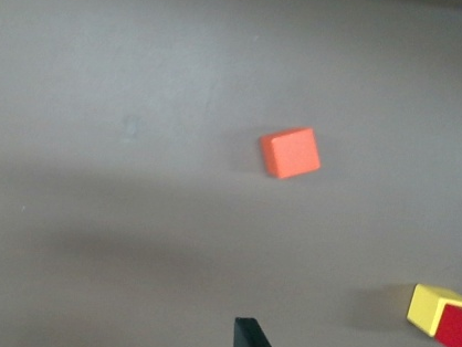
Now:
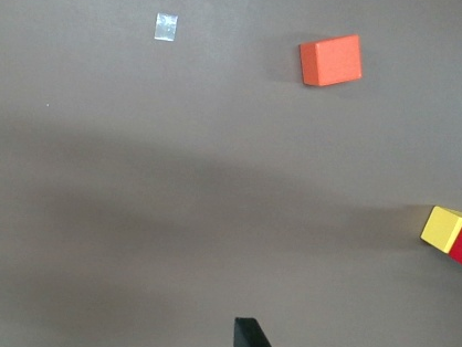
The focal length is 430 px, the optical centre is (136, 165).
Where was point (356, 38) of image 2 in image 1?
[311, 130]
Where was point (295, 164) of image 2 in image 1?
[268, 250]
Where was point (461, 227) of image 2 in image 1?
[443, 308]
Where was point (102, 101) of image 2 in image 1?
[74, 201]
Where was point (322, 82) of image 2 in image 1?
[284, 172]
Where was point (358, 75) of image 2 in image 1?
[317, 166]
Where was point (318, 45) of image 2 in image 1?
[277, 138]
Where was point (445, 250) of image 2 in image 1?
[431, 332]
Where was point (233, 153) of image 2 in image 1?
[206, 243]
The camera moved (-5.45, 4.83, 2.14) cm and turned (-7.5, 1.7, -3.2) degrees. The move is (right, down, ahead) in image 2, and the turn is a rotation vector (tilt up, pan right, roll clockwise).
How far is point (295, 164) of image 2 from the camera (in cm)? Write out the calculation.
In image 1: (268, 250)
Lens distortion: small
Corrected for the turn = (268, 250) rotated by (7.5, -1.7, 3.2) degrees = (249, 199)
Shift in x = 249 - 295 = -46 px
Pixels from centre = 249 - 136 = 113 px
Depth = (focal length * move right - pixels from centre * move ahead) / shift = (430 * (-5.45) - 113 * 2.14) / (-46) = (-2343.5 - 241.82) / (-46) = -2585.32 / (-46) = 56.2 cm
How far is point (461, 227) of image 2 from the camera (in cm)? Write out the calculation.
In image 1: (443, 308)
Lens distortion: too large to triangulate
Estimated depth ≈ 52.9 cm
